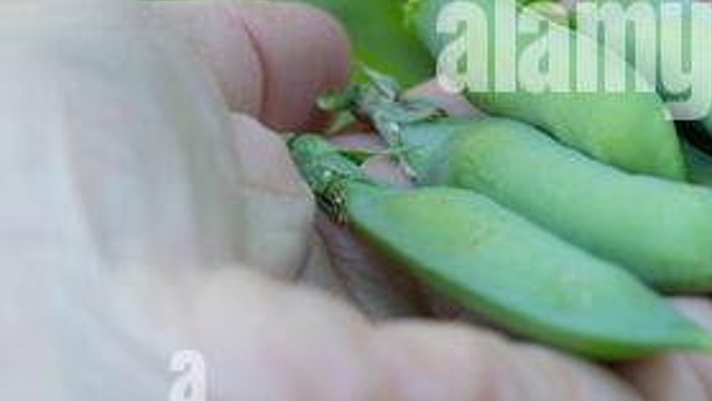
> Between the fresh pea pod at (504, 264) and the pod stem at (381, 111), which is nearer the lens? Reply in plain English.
Of the pod stem at (381, 111) and the fresh pea pod at (504, 264), the camera is closer to the fresh pea pod.
